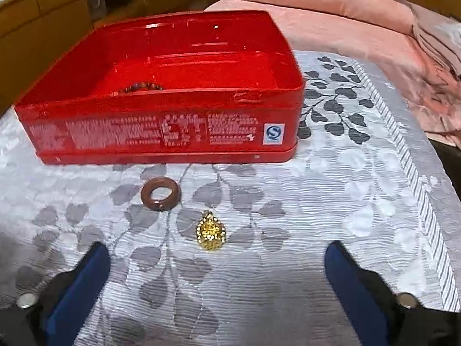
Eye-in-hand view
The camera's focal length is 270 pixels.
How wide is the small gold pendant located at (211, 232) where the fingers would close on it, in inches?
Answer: About 0.8 inches across.
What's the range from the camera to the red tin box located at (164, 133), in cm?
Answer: About 19.9 centimetres from the camera.
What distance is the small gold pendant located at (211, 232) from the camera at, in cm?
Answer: It's about 17.6 centimetres away.
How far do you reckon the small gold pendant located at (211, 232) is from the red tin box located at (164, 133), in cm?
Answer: Looks like 8.0 centimetres.
